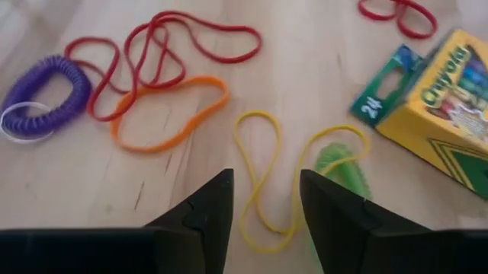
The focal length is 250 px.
Is the purple coil @ 27,125 located on the left relative to the gripper in this image? Write 1 for yes and 0 for no. -> 1
Distance the end effector must still advance to come level with the purple coil @ 27,125? -> 37 mm
Wrist camera view: which way, up or down, to aim the gripper at the purple coil @ 27,125? -> up
